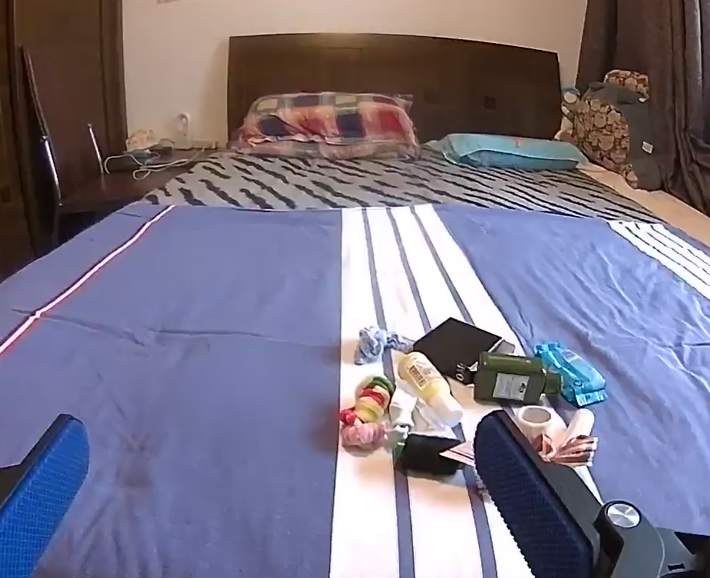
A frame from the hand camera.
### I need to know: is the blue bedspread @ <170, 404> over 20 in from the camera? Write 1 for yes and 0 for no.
0

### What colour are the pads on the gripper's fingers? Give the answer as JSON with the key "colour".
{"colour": "blue"}

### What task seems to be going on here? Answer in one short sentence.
The gripper seems to be about to pick up or sort small items piled on a bed.

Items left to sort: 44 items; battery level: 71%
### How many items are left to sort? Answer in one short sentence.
There are 44 items left to sort.

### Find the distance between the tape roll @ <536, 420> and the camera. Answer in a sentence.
The tape roll @ <536, 420> is at a depth of 14.3 in.

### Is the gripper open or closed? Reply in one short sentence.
The gripper is open.

